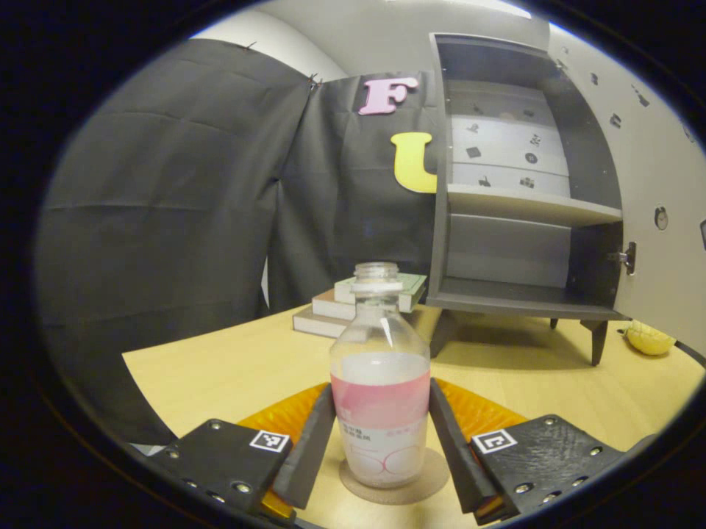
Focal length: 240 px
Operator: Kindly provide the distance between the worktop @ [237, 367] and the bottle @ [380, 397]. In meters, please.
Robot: About 0.363 meters.
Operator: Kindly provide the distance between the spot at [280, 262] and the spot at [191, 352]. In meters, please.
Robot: About 0.758 meters.
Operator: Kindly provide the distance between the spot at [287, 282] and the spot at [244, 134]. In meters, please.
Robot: About 0.817 meters.
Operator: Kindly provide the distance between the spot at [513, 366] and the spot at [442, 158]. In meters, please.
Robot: About 0.458 meters.
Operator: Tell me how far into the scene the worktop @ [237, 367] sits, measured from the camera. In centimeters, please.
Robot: It's roughly 35.1 centimeters from the lens.
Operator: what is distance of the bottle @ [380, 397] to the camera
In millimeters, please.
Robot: Depth: 101 millimeters.
